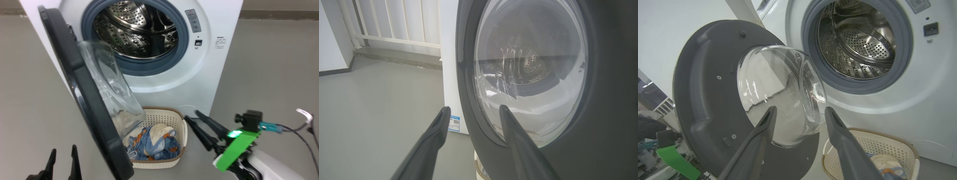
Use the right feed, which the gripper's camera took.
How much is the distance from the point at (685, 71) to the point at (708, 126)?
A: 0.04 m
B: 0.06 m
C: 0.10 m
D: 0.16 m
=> C
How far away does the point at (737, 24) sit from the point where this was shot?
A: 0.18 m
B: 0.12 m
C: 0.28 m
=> C
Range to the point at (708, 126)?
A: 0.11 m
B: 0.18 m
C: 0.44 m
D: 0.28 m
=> B
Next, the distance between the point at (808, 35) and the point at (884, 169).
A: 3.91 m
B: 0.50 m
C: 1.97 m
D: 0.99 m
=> B
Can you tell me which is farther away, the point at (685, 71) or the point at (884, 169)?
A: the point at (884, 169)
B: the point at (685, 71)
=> A
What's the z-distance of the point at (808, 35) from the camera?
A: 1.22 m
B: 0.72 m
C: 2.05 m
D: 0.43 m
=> D
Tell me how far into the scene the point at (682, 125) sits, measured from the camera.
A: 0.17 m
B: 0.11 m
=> A
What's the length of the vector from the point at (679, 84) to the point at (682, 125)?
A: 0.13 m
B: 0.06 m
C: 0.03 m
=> B
